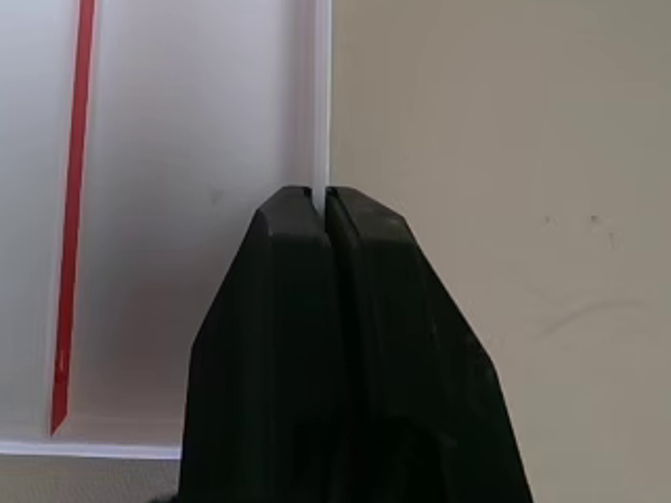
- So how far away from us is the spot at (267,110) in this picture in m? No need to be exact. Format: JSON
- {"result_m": 0.13}
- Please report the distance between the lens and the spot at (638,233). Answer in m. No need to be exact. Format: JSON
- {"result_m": 0.13}
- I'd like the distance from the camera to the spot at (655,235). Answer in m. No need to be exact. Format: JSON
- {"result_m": 0.13}
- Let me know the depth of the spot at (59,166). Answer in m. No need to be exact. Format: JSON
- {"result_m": 0.12}
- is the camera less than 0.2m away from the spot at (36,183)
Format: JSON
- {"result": true}
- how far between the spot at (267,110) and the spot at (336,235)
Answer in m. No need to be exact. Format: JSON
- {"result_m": 0.04}
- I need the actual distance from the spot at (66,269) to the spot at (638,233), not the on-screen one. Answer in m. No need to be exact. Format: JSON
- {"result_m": 0.09}
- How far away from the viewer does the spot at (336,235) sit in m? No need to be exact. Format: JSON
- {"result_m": 0.10}
